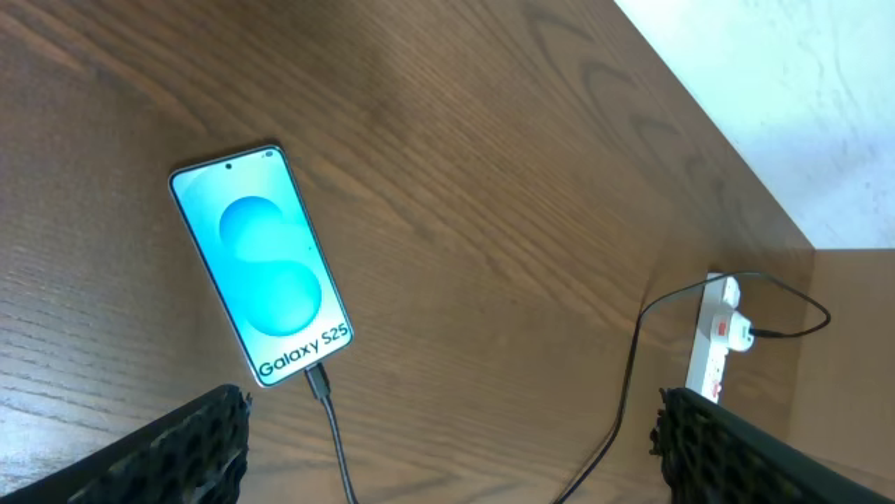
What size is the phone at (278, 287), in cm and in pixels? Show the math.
True span ≈ 14.4 cm
Edges: (221, 158), (312, 363)
Apparent span = √((312 - 221)² + (363 - 158)²) = 224 px
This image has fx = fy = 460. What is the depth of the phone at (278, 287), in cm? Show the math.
Depth = focal length × true span / apparent span = 460 × 14.4 / 224 = 29.6 cm
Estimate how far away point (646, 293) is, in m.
0.57
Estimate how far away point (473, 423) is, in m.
0.41
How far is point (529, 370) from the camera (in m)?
0.45
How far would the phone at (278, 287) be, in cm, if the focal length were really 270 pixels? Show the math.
Depth = focal length × true span / apparent span = 270 × 14.4 / 224 = 17.4 cm
